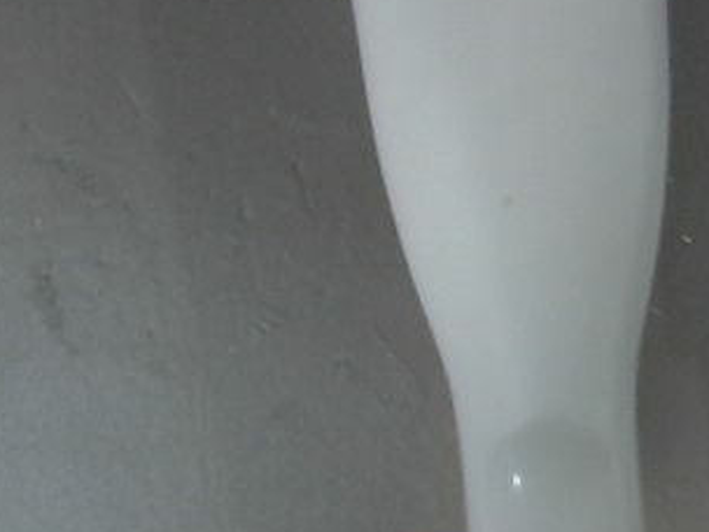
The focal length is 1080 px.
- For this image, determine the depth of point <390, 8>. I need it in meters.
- 0.141 meters from the camera.
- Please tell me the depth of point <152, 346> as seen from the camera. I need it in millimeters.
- Looks like 201 millimeters.
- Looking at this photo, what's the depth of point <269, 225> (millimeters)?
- Point <269, 225> sits about 194 millimeters away.
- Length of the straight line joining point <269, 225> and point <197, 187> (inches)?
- 0.5 inches
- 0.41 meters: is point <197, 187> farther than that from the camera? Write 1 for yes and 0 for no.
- 0
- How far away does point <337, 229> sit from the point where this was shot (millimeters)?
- Close to 193 millimeters.
